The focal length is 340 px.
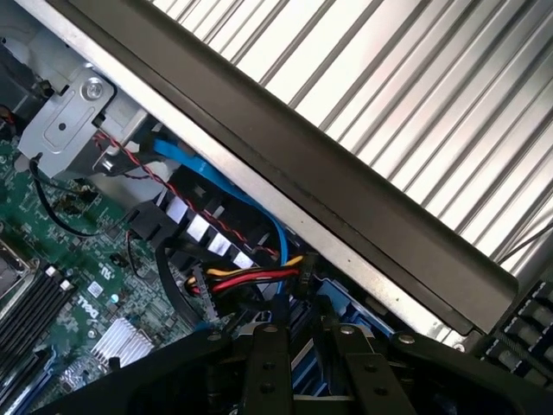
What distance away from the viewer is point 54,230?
0.35 m

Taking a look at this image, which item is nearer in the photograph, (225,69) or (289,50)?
(225,69)

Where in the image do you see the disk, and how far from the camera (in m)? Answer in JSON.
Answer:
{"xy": [304, 348], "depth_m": 0.177}

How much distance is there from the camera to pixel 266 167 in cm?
16.8

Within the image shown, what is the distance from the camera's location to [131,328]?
0.32 meters

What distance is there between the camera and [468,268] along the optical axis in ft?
0.50

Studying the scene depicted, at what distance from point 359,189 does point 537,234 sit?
0.26 metres

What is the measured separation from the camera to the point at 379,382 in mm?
76

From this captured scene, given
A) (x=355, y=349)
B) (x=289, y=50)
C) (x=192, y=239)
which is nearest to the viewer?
(x=355, y=349)

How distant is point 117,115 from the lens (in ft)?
0.84

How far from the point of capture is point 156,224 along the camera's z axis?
25.3 centimetres

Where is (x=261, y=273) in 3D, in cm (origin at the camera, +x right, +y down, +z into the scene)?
(-0.6, 2.6, 14.3)

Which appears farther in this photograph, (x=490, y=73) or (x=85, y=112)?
(x=490, y=73)

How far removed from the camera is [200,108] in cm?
17.5

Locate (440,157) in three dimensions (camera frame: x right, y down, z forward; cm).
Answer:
(16.2, -5.3, 33.5)

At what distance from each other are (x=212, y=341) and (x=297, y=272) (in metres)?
0.07

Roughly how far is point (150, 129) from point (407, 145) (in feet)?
0.82

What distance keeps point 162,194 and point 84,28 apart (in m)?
0.11
